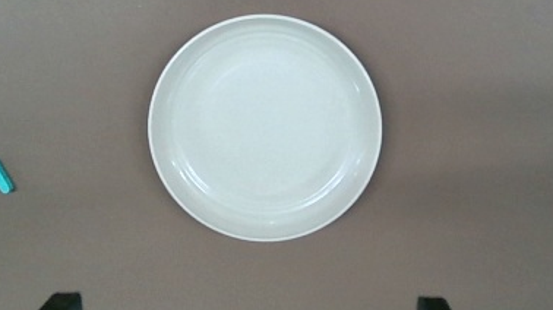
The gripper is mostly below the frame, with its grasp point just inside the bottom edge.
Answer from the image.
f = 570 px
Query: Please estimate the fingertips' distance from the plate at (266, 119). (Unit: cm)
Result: 33.8
